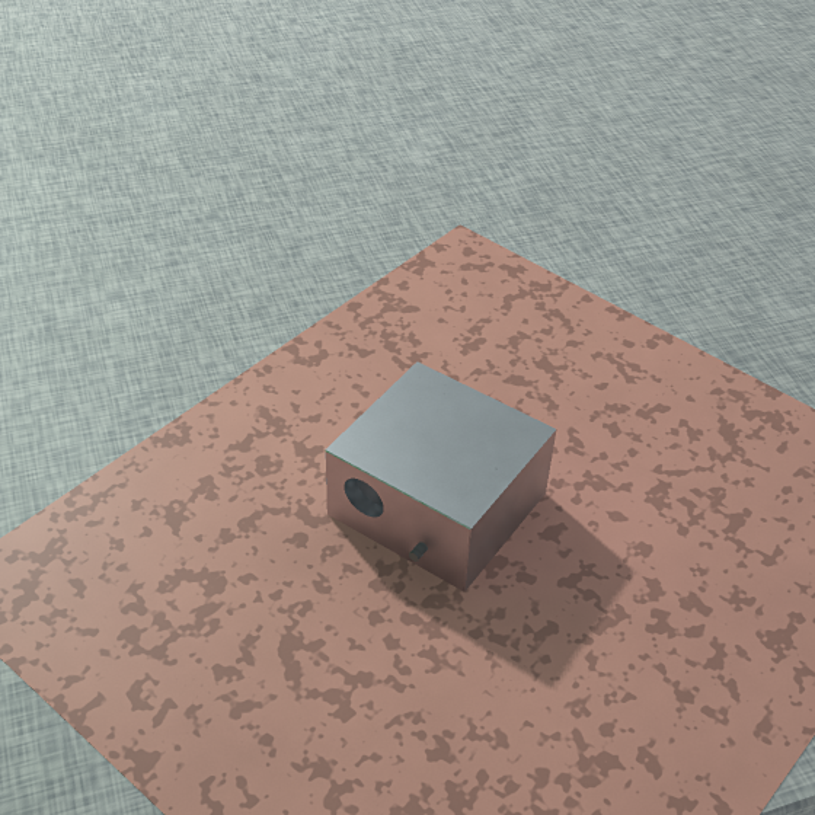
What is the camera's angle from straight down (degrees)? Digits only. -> 46
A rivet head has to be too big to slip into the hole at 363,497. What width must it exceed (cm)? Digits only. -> 2.1
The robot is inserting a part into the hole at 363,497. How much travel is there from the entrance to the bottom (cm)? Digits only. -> 0.8
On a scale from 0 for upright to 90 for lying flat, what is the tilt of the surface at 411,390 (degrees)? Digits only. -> 90
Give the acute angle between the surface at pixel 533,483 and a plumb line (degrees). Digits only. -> 0
